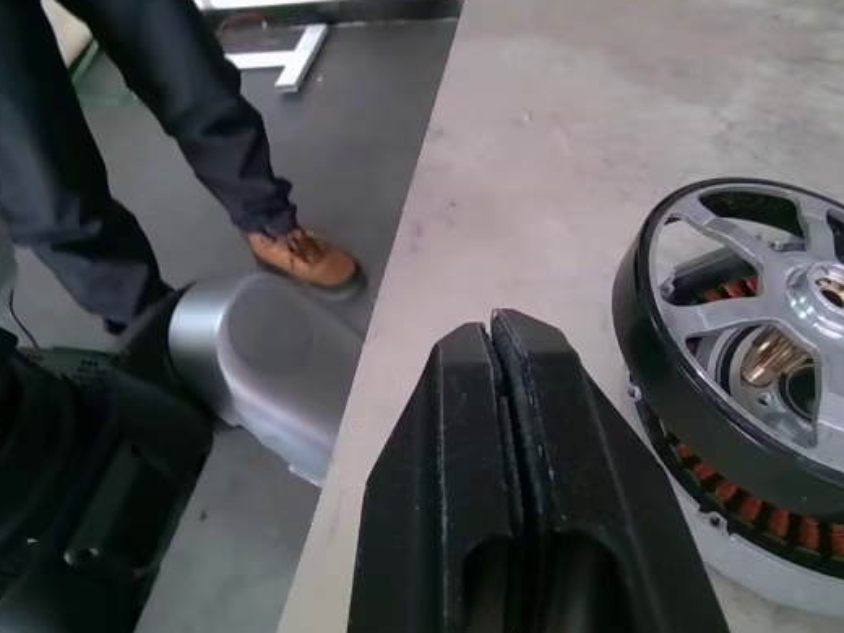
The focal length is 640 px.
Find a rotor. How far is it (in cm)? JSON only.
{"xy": [809, 314], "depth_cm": 13.4}
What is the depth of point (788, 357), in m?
0.139
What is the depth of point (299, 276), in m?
1.093
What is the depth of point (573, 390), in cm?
7.2
